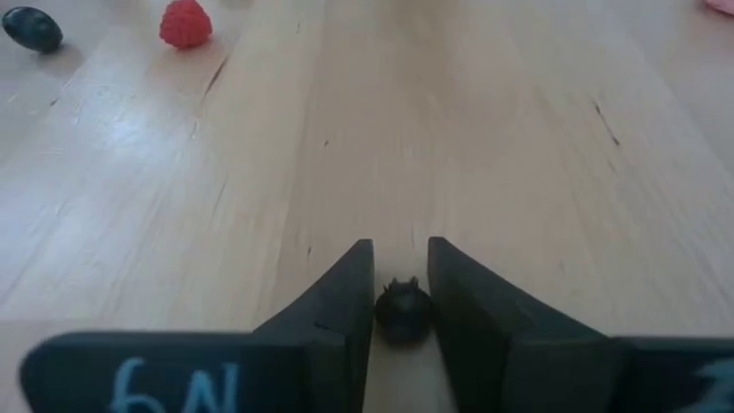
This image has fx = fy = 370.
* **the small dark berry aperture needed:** 1.4 cm
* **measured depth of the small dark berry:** 8.7 cm
